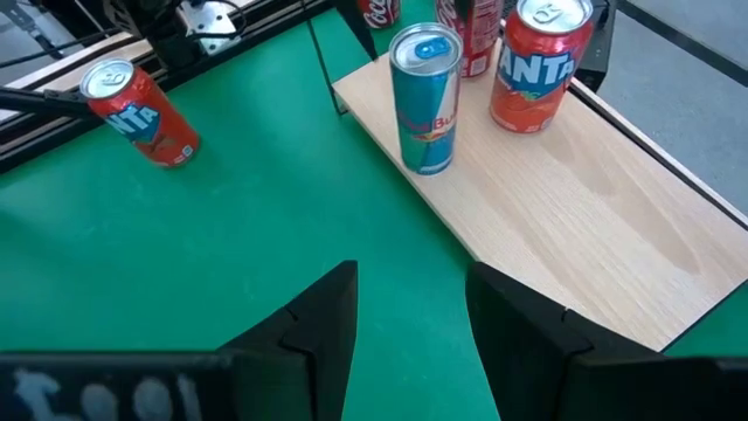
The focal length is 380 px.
Query: Would the orange Fanta can near (532, 64) sit on the right once the photo is rotated through 180 degrees?
Result: no
Query: Would cropping away the right half of this picture keep the orange Fanta can near (532, 64) in view?
Result: no
